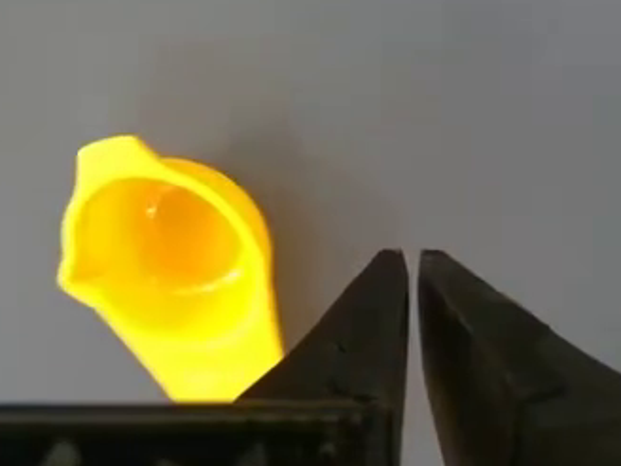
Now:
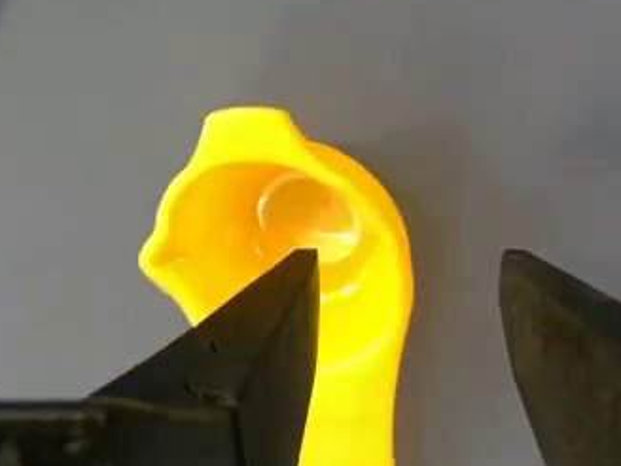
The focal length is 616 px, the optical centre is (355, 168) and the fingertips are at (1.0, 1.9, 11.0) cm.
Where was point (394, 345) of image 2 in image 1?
[267, 315]
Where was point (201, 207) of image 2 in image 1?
[100, 226]
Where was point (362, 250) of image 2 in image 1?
[233, 242]
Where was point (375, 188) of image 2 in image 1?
[230, 188]
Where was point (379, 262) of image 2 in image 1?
[248, 250]
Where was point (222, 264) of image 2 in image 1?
[131, 271]
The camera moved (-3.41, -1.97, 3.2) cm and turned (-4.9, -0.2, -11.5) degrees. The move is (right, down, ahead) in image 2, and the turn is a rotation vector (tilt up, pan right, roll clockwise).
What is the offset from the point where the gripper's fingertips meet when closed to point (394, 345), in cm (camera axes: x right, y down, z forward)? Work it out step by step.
In image 1: (267, 315)
Lens distortion: small
With the camera's turn undone = (267, 315) rotated by (4.9, 0.2, 11.5) degrees = (249, 241)
Shift in x = 249 − 394 = -145 px
Pixels from centre = 249 − 355 = -106 px
Depth = (focal length × move right − pixels from centre × move ahead) / shift = (616 × (-3.41) − (-106) × 3.2) / (-145) = (-2100.56 − (-339.2)) / (-145) = -1761.36 / (-145) = 12.1 cm
Right of the camera = (x − centre x) × depth / focal length = (394 − 355) × 12.1 / 616 = 0.8 cm
Down from the camera = (y − centre y) × depth / focal length = (345 − 168) × 12.1 / 616 = 3.5 cm
From the fingertips = (right, down, depth) − fingertips = (0.8, 3.5, 12.1) − (1.0, 1.9, 11.0) = (-0.2, 1.6, 1.1) cm
Between the fingers? no
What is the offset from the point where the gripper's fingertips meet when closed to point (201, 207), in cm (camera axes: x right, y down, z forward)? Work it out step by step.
In image 1: (100, 226)
Lens distortion: small
With the camera's turn undone = (100, 226) rotated by (4.9, 0.2, 11.5) degrees = (102, 122)
Shift in x = 102 − 201 = -99 px
Pixels from centre = 102 − 355 = -253 px
Depth = (focal length × move right − pixels from centre × move ahead) / shift = (616 × (-3.41) − (-253) × 3.2) / (-99) = (-2100.56 − (-809.6)) / (-99) = -1290.96 / (-99) = 13.0 cm
Right of the camera = (x − centre x) × depth / focal length = (201 − 355) × 13.0 / 616 = -3.2 cm
Down from the camera = (y − centre y) × depth / focal length = (207 − 168) × 13.0 / 616 = 0.8 cm
From the fingertips = (right, down, depth) − fingertips = (-3.2, 0.8, 13.0) − (1.0, 1.9, 11.0) = (-4.2, -1.1, 2.0) cm
Between the fingers? no
